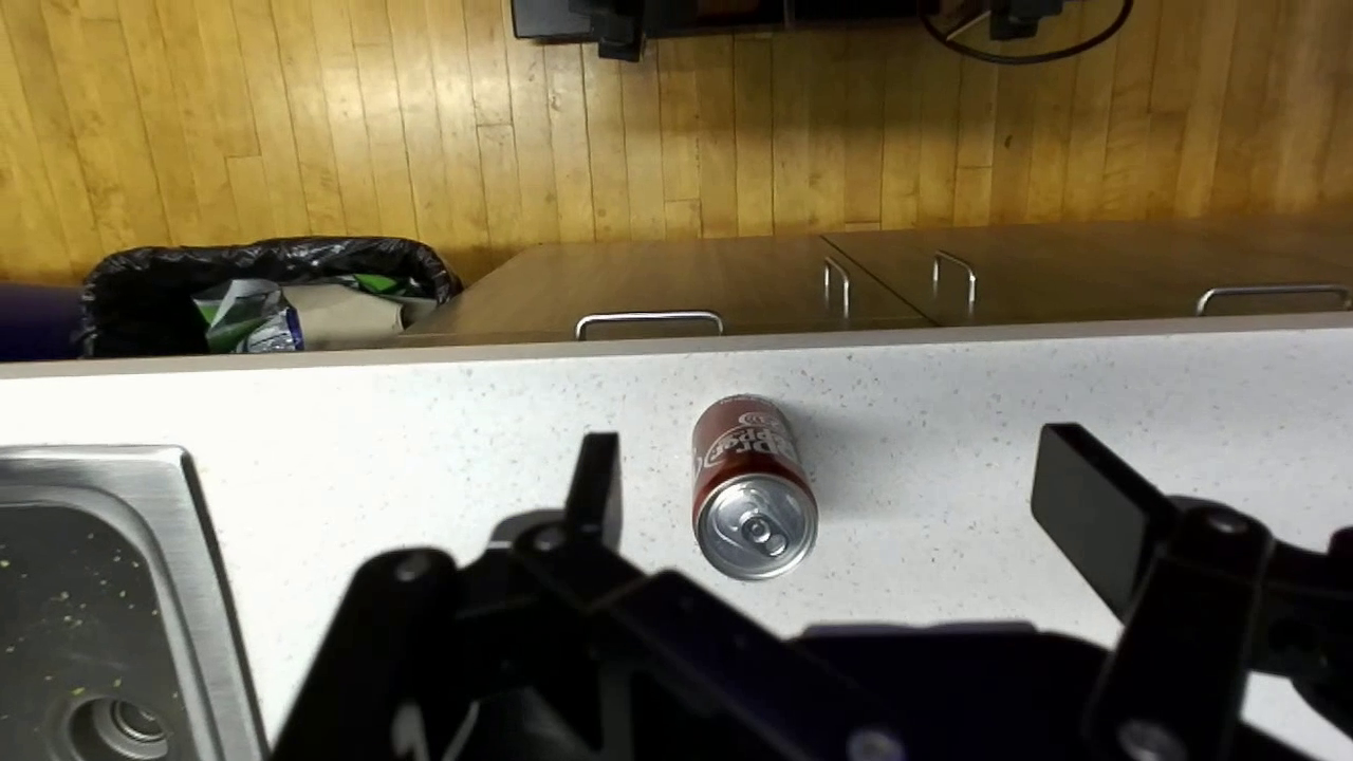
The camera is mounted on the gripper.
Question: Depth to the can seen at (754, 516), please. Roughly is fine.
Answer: 33 centimeters

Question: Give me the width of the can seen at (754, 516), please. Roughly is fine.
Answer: 5 centimeters

